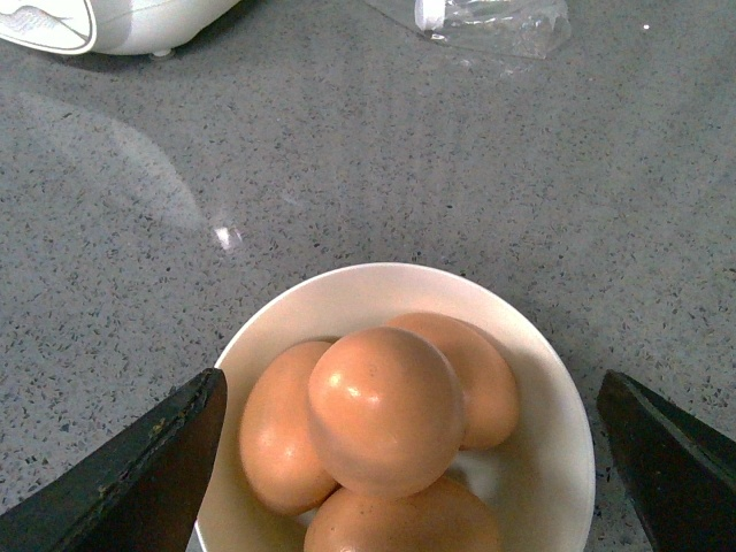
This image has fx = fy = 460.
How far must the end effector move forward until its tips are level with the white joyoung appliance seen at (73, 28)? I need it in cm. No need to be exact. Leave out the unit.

24

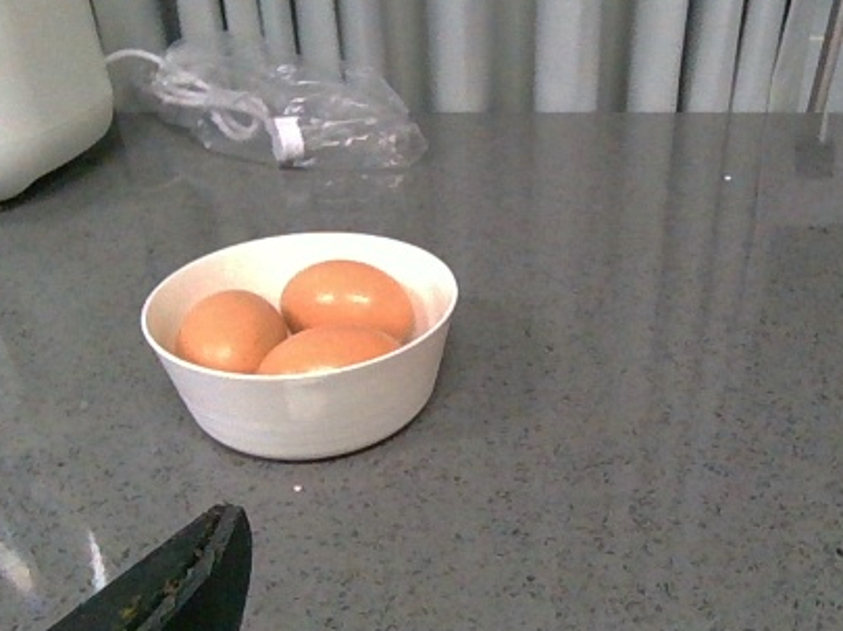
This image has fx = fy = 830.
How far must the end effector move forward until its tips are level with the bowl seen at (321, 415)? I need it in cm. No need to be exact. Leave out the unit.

16

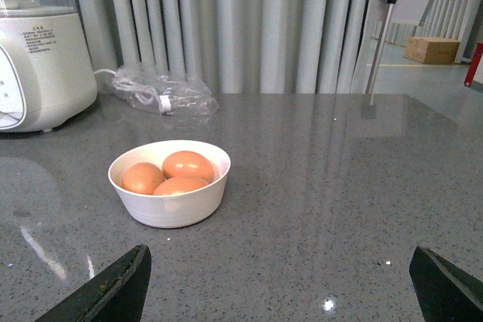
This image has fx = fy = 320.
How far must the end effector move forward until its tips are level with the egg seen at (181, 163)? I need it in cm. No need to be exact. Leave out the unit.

23

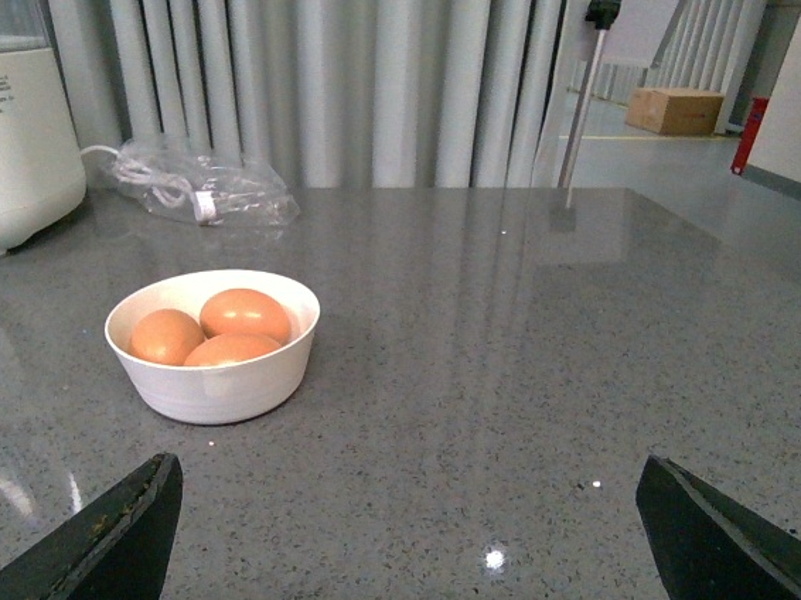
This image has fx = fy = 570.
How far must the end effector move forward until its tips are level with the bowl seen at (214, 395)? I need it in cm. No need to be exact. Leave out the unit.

16

